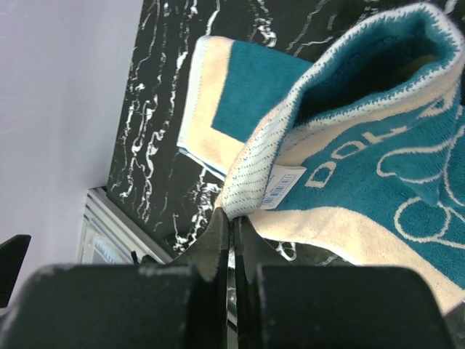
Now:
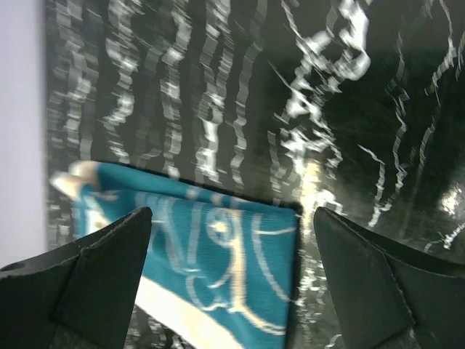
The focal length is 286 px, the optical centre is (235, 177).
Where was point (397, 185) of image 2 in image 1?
out of view
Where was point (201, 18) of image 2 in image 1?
out of view
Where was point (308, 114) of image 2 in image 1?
out of view
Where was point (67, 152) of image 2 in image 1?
[181, 23]
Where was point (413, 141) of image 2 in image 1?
out of view
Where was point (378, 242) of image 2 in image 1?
on the gripper
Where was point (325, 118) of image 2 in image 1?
out of view
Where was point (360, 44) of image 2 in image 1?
out of view
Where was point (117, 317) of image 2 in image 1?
on the gripper
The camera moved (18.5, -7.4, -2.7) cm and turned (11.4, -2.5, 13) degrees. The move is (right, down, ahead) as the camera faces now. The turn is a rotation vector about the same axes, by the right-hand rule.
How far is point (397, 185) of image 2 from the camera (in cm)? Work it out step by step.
Same point in image 1: out of view, so can't triangulate
Depth by eye ≈ 21.1 cm
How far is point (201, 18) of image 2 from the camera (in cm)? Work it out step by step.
Same point in image 1: out of view, so can't triangulate
Depth by eye ≈ 29.1 cm
